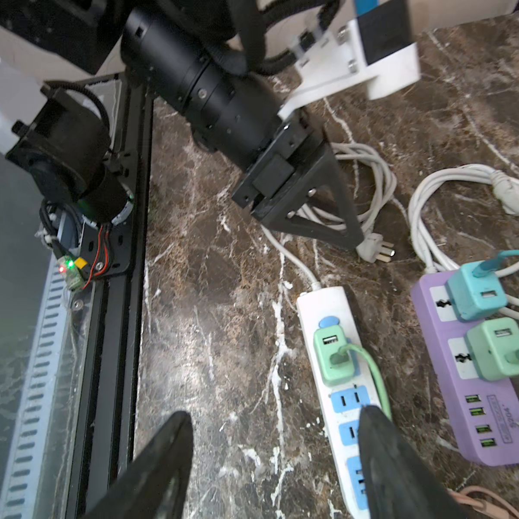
Operator: If the next step is grabbing the white strip at (324,305), which way, right or left in the camera image, should the gripper head?
A. right B. left
Robot: A. right
Operator: If the purple strip at (508,443) had been mistakenly moved to exactly where the white strip at (324,305) is, which way would it need to go back in the image, left or right?
A. right B. left
Robot: A. right
Operator: To push the purple strip at (508,443) off the nearer of the photo's left and right edges, which side of it do I poke, left or right?
A. right B. left
Robot: B. left
Operator: A scan reads the image's pixels row by row starting from the bottom. Which does it reach first, the purple strip at (508,443) or the white strip at (324,305)?
A. the white strip B. the purple strip
Robot: B. the purple strip
